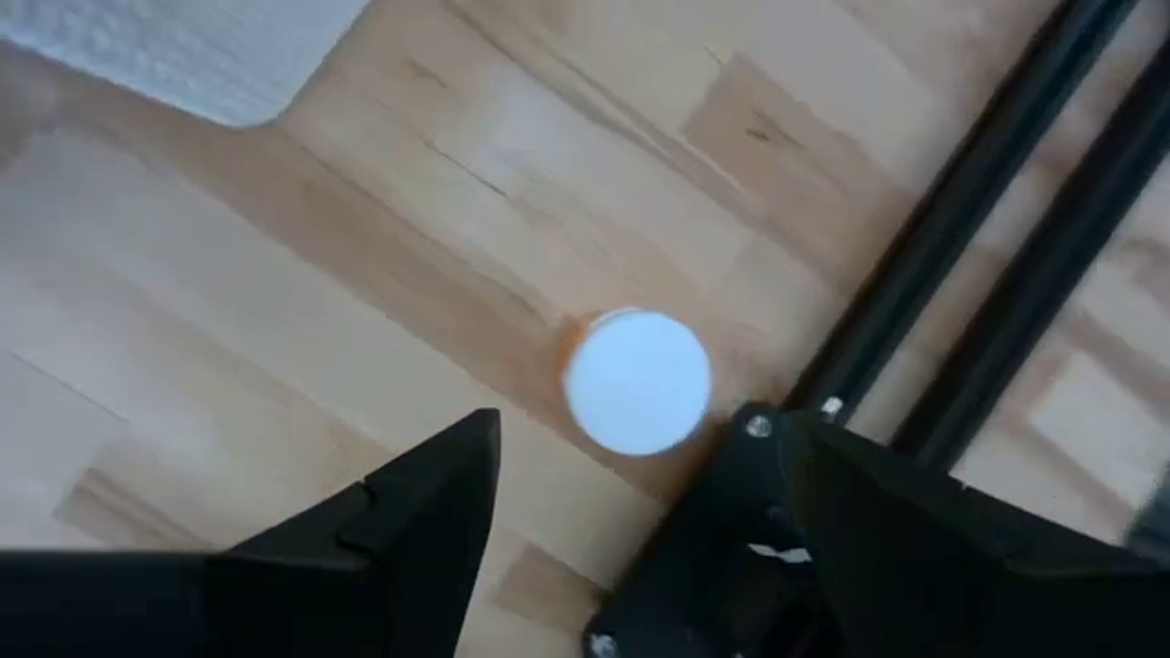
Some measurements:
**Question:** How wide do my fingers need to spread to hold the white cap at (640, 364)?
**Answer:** 4.6 centimeters.

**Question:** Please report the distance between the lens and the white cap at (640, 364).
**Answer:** 18.6 centimeters.

